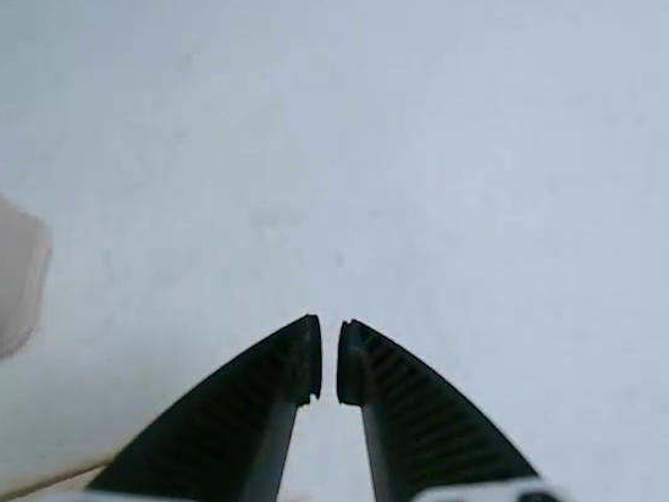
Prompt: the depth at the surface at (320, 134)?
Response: Roughly 29.3 cm from the viewpoint.

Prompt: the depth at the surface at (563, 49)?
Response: Roughly 30.9 cm from the viewpoint.

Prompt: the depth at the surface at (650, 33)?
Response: Roughly 31.1 cm from the viewpoint.

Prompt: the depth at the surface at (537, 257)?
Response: Roughly 26.0 cm from the viewpoint.

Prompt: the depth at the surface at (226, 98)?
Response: Roughly 30.6 cm from the viewpoint.

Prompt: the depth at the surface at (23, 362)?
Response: Roughly 25.1 cm from the viewpoint.

